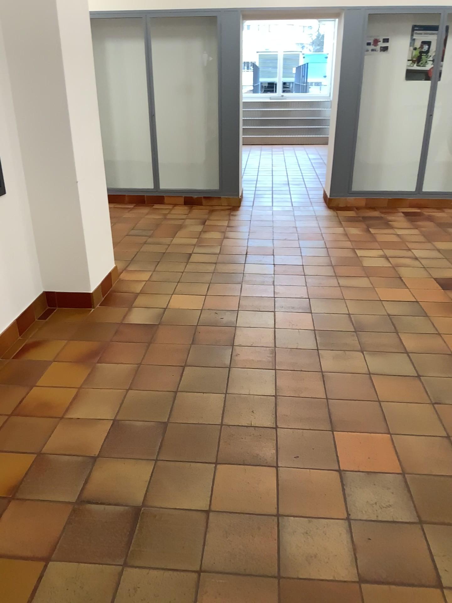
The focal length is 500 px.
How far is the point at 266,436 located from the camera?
2246 millimetres

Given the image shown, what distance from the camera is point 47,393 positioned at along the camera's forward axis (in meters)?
2.54

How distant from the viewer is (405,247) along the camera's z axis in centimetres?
475

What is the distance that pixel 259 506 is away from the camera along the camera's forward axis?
1871 millimetres

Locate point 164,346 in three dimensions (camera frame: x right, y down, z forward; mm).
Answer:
(-361, 307, 2998)

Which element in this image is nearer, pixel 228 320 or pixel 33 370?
pixel 33 370

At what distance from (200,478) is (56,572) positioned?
61 centimetres

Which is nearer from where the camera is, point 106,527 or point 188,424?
point 106,527

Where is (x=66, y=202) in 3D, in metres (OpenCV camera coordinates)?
(-1.03, -0.60, 3.24)

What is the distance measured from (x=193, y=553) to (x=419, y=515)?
0.83 m

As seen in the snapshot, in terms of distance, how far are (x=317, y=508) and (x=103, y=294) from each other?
234 cm

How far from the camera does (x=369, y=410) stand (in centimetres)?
242

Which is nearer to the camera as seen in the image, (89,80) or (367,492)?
(367,492)

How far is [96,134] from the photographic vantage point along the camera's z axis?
3.52 m

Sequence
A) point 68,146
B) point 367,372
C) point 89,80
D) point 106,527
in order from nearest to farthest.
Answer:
point 106,527, point 367,372, point 68,146, point 89,80

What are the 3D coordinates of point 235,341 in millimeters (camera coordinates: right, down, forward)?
(63, 283, 3045)

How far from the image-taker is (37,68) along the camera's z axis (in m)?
2.91

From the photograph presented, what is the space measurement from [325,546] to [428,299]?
2371 mm

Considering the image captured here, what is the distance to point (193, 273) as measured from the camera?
413 centimetres

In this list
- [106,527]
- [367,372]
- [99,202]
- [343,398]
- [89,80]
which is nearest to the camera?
[106,527]

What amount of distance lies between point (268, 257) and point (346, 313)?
49.9 inches

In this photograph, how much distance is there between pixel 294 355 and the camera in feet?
9.48

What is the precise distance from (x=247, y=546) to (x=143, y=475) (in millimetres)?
527
